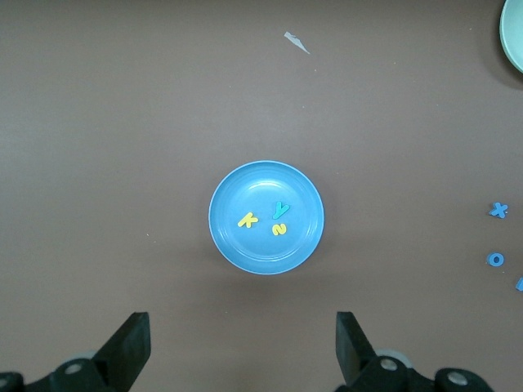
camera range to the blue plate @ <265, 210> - 55.8 centimeters
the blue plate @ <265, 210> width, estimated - 19.7 centimeters
